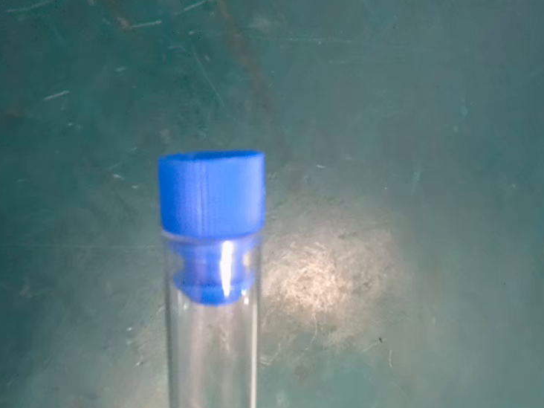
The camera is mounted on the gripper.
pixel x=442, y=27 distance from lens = 215 millimetres
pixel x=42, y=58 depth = 156 millimetres
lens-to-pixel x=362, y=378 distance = 202 millimetres
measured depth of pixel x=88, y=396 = 161 millimetres
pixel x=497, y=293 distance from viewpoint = 228 millimetres
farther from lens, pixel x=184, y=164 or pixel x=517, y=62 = Pixel x=517, y=62
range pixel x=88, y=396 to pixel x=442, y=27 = 190 millimetres
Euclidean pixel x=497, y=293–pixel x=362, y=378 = 72 millimetres
